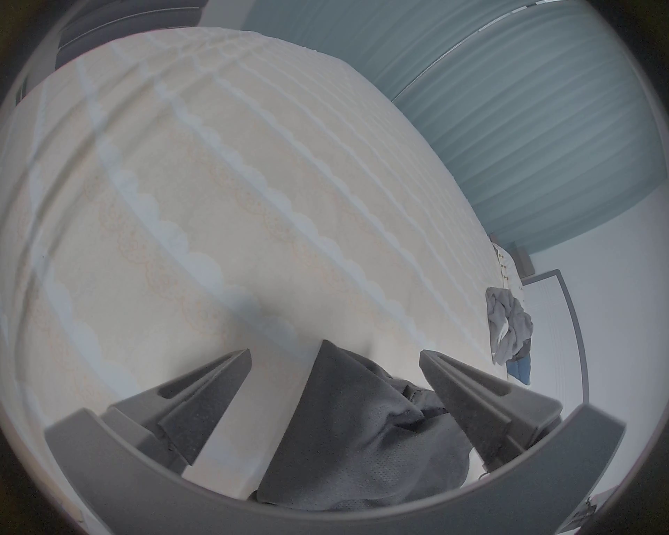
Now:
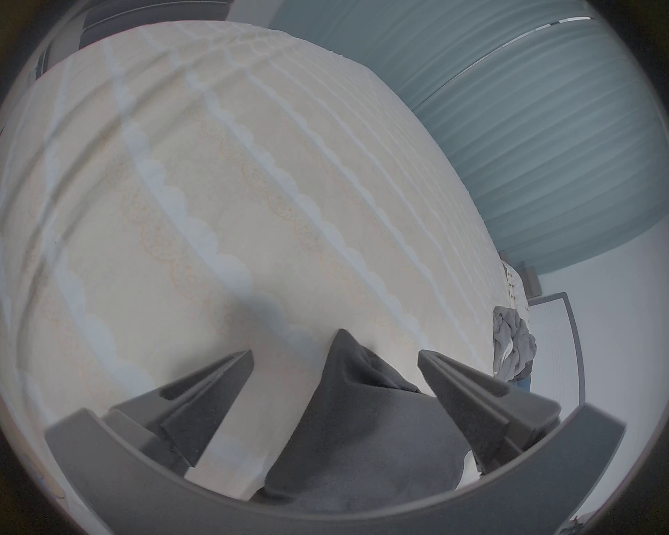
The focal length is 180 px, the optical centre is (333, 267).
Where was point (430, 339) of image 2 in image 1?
[417, 322]
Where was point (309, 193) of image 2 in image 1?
[279, 186]
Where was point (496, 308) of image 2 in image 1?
[488, 289]
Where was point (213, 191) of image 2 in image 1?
[182, 194]
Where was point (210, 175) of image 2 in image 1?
[179, 178]
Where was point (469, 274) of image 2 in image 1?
[456, 257]
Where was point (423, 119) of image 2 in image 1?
[402, 108]
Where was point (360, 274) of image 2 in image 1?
[336, 262]
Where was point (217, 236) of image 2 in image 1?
[187, 236]
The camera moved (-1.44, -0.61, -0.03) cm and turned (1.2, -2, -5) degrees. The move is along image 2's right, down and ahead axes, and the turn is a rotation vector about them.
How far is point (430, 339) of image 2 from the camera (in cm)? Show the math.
In image 1: (417, 322)
Lens distortion: too large to triangulate
Estimated depth ≈ 18.2 cm
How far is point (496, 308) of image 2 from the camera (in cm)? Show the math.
In image 1: (488, 289)
Lens distortion: too large to triangulate
Estimated depth ≈ 42.6 cm
